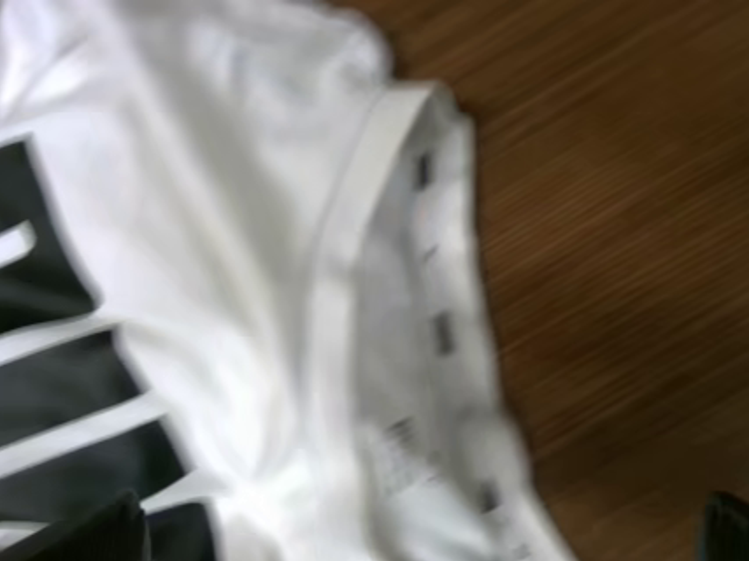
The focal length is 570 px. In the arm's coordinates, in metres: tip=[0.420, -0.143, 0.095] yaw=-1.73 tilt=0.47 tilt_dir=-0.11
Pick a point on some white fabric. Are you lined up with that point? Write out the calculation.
White fabric: pixel (235, 148)
Where the gripper would land: (429, 420)
Gap right in the picture ~ -0.068 m
Gap up in the picture ~ 0.093 m
Picture right, in the arm's axes = (cos(yaw), sin(yaw)) = (cos(-1.73), sin(-1.73)) = (-0.159, -0.987)
Picture up, in the arm's axes = (-sin(yaw), cos(yaw)) = (0.987, -0.159)
Move = gap right * picture right + gap up * picture up = -0.068 * (-0.159, -0.987) + 0.093 * (0.987, -0.159) = (0.103, 0.052) m
Goal = tip + move = (0.420, -0.143) + (0.103, 0.052) = (0.523, -0.091) m
Distance to move = sqrt(0.103**2 + 0.052**2) = 0.115 m
Lined up (within 0.02 m)? 0.115 >= 0.02, so no
